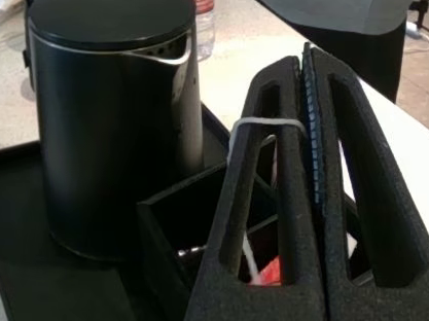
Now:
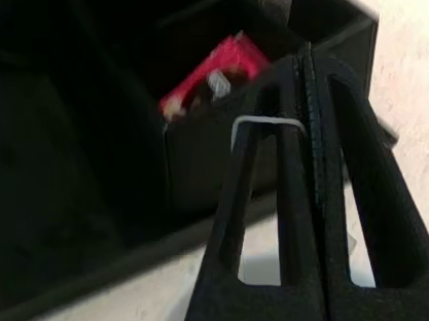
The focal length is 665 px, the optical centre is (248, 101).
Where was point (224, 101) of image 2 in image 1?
out of view
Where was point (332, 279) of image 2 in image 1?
on the gripper
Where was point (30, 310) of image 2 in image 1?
out of view
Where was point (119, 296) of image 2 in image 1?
out of view
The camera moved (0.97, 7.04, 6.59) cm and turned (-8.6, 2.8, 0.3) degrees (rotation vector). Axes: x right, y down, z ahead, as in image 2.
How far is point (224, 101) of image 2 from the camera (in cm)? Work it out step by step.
Same point in image 1: out of view, so can't triangulate
Depth ~ 31.3 cm
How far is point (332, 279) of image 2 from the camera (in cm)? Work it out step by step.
Same point in image 1: it moves with the camera, so can't triangulate
Depth ~ 8.0 cm
